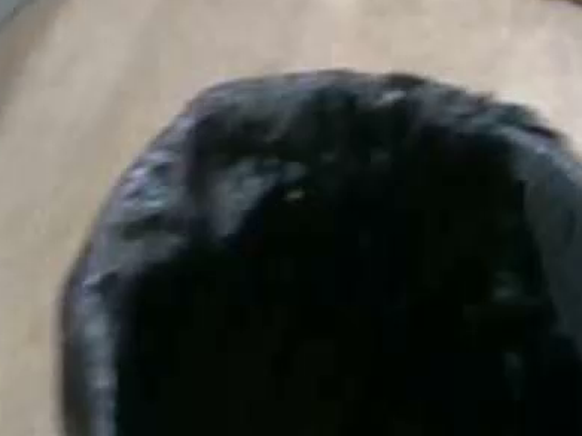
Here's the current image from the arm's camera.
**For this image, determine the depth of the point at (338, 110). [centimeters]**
39.4 centimeters

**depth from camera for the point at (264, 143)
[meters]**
0.382 meters

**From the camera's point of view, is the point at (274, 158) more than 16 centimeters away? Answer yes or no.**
yes

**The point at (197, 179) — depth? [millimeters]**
352 millimeters

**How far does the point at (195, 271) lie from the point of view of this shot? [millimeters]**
362 millimeters

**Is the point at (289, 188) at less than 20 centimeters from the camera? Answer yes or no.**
no

